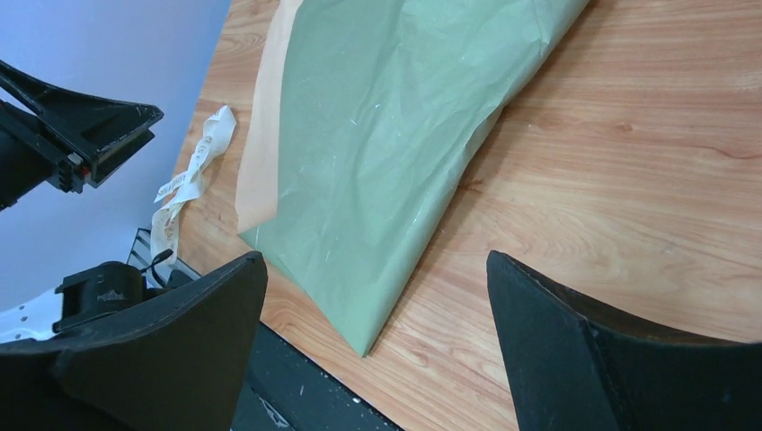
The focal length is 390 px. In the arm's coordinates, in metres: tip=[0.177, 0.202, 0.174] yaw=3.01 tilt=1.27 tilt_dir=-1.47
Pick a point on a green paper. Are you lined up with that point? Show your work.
Green paper: at (405, 72)
Where the gripper would land, going straight down: (514, 294)
Error right in the image: about -0.057 m
Error up in the image: about 0.190 m
Image right, in the arm's axes = (cos(yaw), sin(yaw)) = (cos(3.01), sin(3.01)) = (-0.991, 0.131)
Image up, in the arm's axes = (-sin(yaw), cos(yaw)) = (-0.131, -0.991)
Move = error right * image right + error up * image up = -0.057 * (-0.991, 0.131) + 0.190 * (-0.131, -0.991) = (0.032, -0.196) m
New position = tip + move = (0.177, 0.202) + (0.032, -0.196) = (0.209, 0.006) m
Distance to move = sqrt(0.032^2 + (-0.196)^2) = 0.199 m
Lined up (within 0.02 m)? 0.199 >= 0.02, so no
